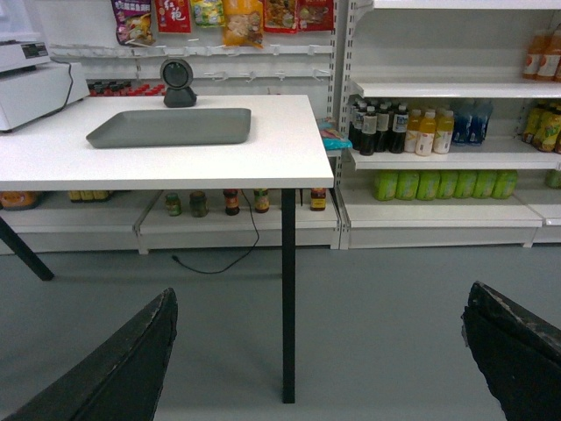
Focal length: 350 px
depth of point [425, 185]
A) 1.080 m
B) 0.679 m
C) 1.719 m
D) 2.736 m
C

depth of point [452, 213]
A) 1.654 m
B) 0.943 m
A

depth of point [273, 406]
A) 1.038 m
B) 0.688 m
A

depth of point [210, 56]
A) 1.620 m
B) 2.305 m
A

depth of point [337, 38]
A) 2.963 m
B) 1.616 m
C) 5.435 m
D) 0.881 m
B

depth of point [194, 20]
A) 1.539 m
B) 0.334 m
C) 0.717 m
A

